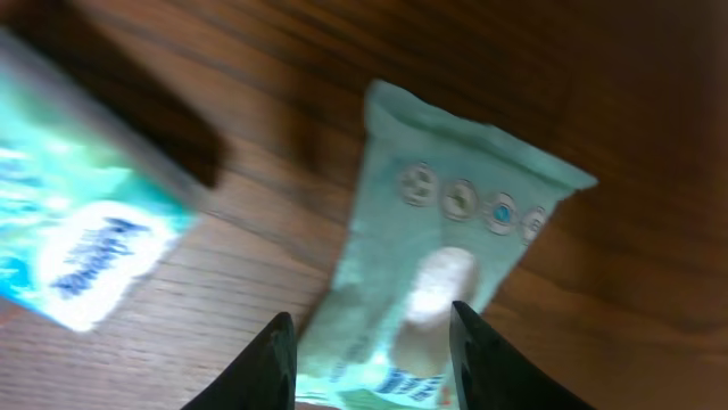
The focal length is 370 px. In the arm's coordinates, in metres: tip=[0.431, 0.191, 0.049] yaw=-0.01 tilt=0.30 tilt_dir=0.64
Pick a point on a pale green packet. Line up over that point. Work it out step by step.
Pale green packet: at (463, 188)
Where the gripper would land: (327, 257)
Offset right in the picture ≈ 0.057 m
Offset up in the picture ≈ 0.026 m
Picture right, in the arm's axes = (cos(yaw), sin(yaw)) = (cos(-0.01), sin(-0.01)) = (1.000, -0.010)
Picture up, in the arm's axes = (-sin(yaw), cos(yaw)) = (0.010, 1.000)
Move = offset right × picture right + offset up × picture up = 0.057 × (1.000, -0.010) + 0.026 × (0.010, 1.000) = (0.057, 0.025) m
Goal = tip + move = (0.431, 0.191) + (0.057, 0.025) = (0.488, 0.216) m
Distance to move = √(0.057² + 0.025²) = 0.062 m
Lined up already (within 0.02 m)? 0.062 ≥ 0.02, so no
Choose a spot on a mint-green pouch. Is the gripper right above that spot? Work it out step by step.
Mint-green pouch: at (99, 201)
Where the gripper would land: (327, 257)
Offset right in the picture ≈ -0.064 m
Offset up in the picture ≈ 0.033 m
Picture right, in the arm's axes = (cos(yaw), sin(yaw)) = (cos(-0.01), sin(-0.01)) = (1.000, -0.010)
Picture up, in the arm's axes = (-sin(yaw), cos(yaw)) = (0.010, 1.000)
Move = offset right × picture right + offset up × picture up = -0.064 × (1.000, -0.010) + 0.033 × (0.010, 1.000) = (-0.064, 0.034) m
Goal = tip + move = (0.431, 0.191) + (-0.064, 0.034) = (0.367, 0.225) m
Distance to move = √((-0.064)² + 0.034²) = 0.072 m
Lined up (within 0.02 m)? 0.072 ≥ 0.02, so no
